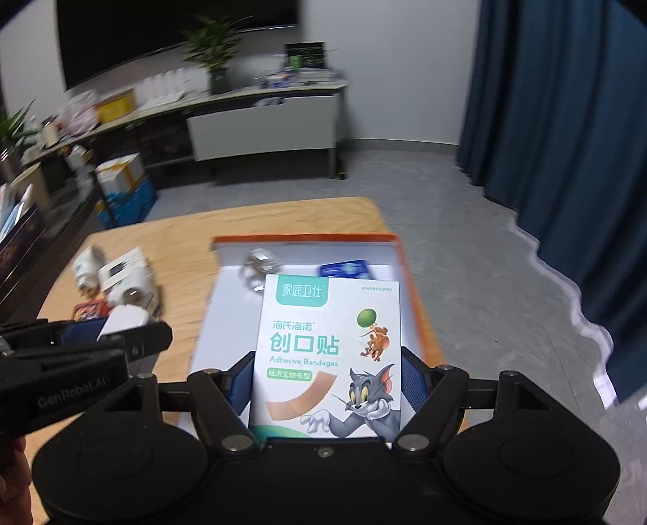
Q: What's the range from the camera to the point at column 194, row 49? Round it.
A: 37 inches
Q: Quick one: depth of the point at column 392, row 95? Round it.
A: 54 inches
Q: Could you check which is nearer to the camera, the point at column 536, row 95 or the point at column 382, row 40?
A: the point at column 536, row 95
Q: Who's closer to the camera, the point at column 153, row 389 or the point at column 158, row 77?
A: the point at column 153, row 389
